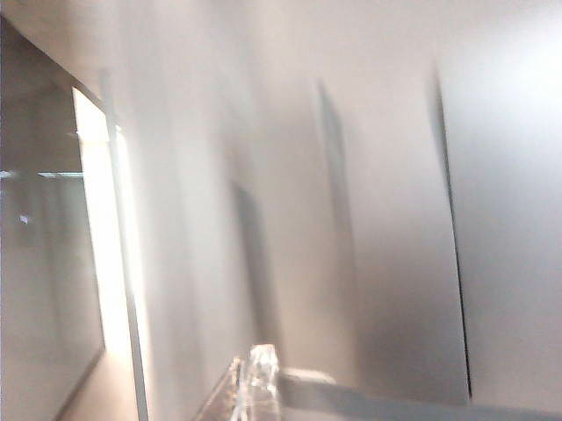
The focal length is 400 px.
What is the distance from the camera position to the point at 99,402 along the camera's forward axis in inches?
113.89

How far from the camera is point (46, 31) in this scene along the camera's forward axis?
2153 mm

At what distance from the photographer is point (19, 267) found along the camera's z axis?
7.688ft

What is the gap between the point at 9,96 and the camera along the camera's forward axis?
2130 mm

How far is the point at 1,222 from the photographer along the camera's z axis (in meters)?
2.145

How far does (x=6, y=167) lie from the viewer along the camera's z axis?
2.170 metres

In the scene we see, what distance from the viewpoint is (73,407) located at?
112.00 inches

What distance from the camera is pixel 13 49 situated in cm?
211.5

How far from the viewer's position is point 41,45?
2.267 meters
